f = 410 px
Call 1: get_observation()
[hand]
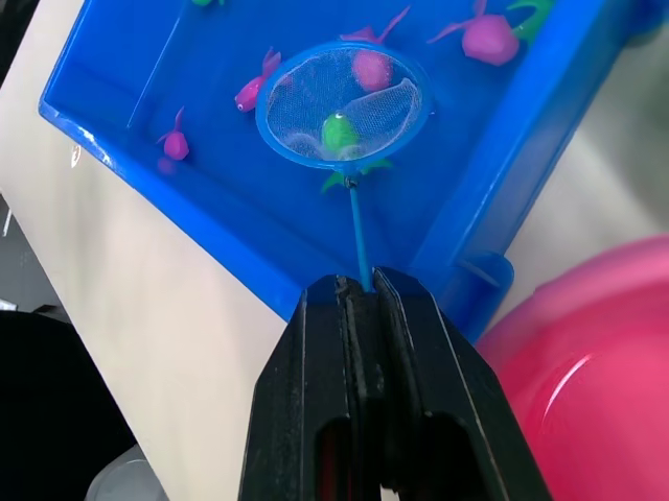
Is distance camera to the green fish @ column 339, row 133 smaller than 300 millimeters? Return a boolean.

true

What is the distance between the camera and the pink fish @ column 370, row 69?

approx. 172 millimeters

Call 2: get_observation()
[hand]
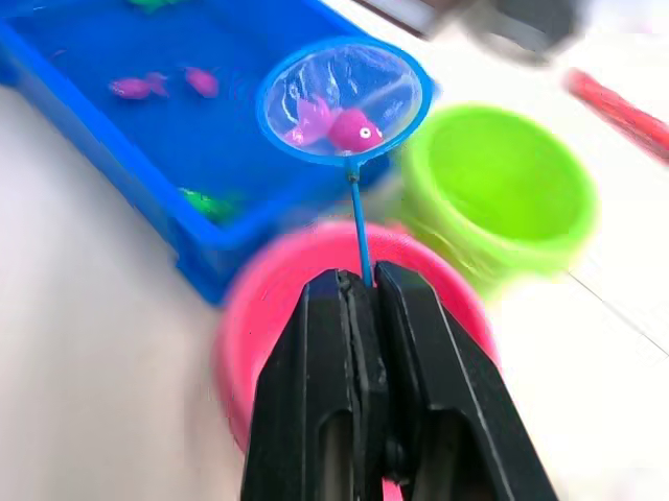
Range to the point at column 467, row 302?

approx. 190 millimeters

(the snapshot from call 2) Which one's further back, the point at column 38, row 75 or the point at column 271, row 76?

the point at column 38, row 75

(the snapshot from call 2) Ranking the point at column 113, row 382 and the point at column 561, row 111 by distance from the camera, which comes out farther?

the point at column 561, row 111

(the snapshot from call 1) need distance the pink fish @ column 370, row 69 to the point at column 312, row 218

approx. 71 millimeters

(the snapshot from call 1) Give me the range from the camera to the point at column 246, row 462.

approx. 55 millimeters

